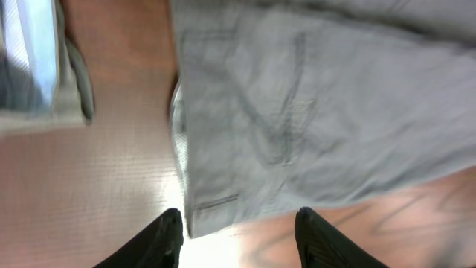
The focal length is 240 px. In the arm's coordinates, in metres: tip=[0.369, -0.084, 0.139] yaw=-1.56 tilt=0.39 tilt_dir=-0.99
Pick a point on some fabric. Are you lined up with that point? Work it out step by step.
Fabric: pixel (328, 118)
Spot straight below the gripper: (188, 132)
Gap right in the image ≈ 0.158 m
Gap up in the image ≈ 0.006 m
Image right, in the arm's axes = (cos(yaw), sin(yaw)) = (cos(-1.56), sin(-1.56)) = (0.011, -1.000)
Image up, in the arm's axes = (-sin(yaw), cos(yaw)) = (1.000, 0.011)
Move = gap right × image right + gap up × image up = 0.158 × (0.011, -1.000) + 0.006 × (1.000, 0.011) = (0.008, -0.158) m
Goal = tip + move = (0.369, -0.084) + (0.008, -0.158) = (0.377, -0.242) m
Length of the move = √(0.008² + (-0.158)²) = 0.158 m
Lined up (within 0.02 m)? 0.158 ≥ 0.02, so no
